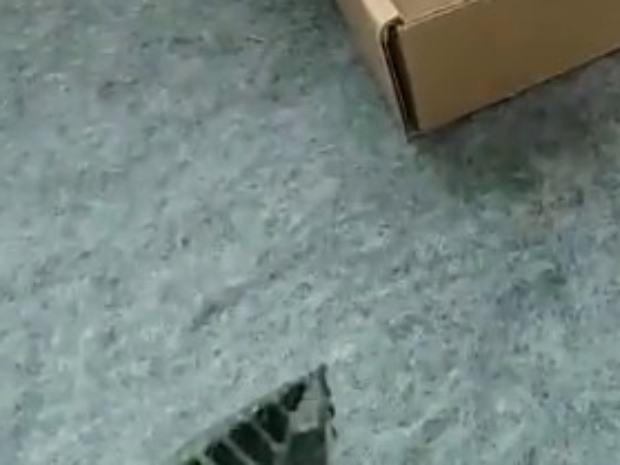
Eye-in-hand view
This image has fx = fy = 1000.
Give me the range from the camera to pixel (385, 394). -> The depth is 21.8 cm.
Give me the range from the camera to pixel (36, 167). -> The depth is 27.5 cm.
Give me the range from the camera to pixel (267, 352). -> The depth is 23.1 cm.
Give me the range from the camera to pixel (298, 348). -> The depth is 22.9 cm.
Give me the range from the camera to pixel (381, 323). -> The depth is 22.7 cm.
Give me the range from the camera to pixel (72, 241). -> The depth is 26.0 cm.
